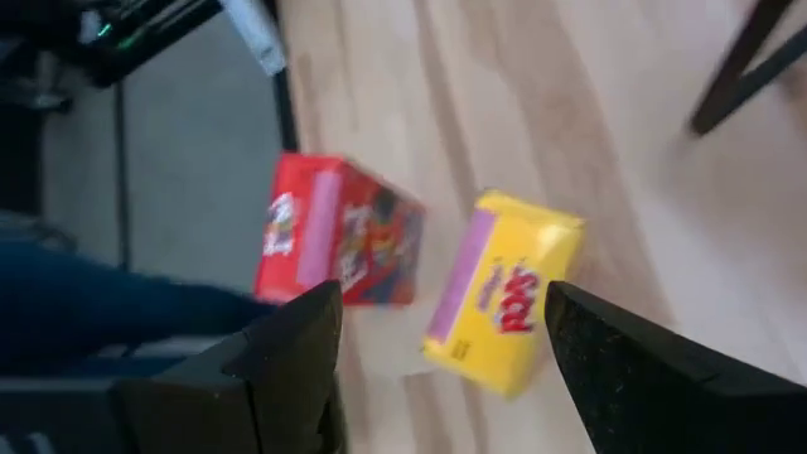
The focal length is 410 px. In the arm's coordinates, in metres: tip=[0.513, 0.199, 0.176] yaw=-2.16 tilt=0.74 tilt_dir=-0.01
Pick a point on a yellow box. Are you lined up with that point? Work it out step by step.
Yellow box: at (506, 296)
Where the gripper would land, going straight down: (481, 304)
Offset right in the picture ≈ 0.008 m
Offset up in the picture ≈ 0.002 m
Picture right, in the arm's axes = (cos(yaw), sin(yaw)) = (cos(-2.16), sin(-2.16)) = (-0.556, -0.831)
Picture up, in the arm's axes = (-sin(yaw), cos(yaw)) = (0.831, -0.556)
Move = offset right · picture right + offset up · picture up = 0.008 · (-0.556, -0.831) + 0.002 · (0.831, -0.556) = (-0.003, -0.008) m
Goal = tip + move = (0.513, 0.199) + (-0.003, -0.008) = (0.510, 0.191) m
Distance to move = √((-0.003)² + (-0.008)²) = 0.009 m
Lined up (within 0.02 m)? 0.009 < 0.02, so yes
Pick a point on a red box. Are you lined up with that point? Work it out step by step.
Red box: at (336, 246)
Where the gripper would land, going straight down: (481, 304)
Offset right in the picture ≈ -0.080 m
Offset up in the picture ≈ 0.031 m
Picture right, in the arm's axes = (cos(yaw), sin(yaw)) = (cos(-2.16), sin(-2.16)) = (-0.556, -0.831)
Picture up, in the arm's axes = (-sin(yaw), cos(yaw)) = (0.831, -0.556)
Move = offset right · picture right + offset up · picture up = -0.080 · (-0.556, -0.831) + 0.031 · (0.831, -0.556) = (0.070, 0.049) m
Goal = tip + move = (0.513, 0.199) + (0.070, 0.049) = (0.583, 0.248) m
Distance to move = √(0.070² + 0.049²) = 0.085 m
Lined up (within 0.02 m)? 0.085 ≥ 0.02, so no
